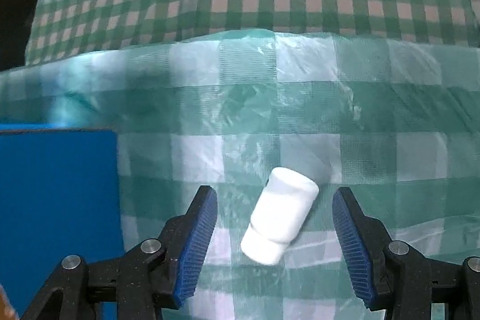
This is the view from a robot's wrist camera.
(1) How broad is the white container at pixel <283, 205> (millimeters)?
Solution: 27mm.
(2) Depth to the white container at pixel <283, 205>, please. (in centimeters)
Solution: 14cm.
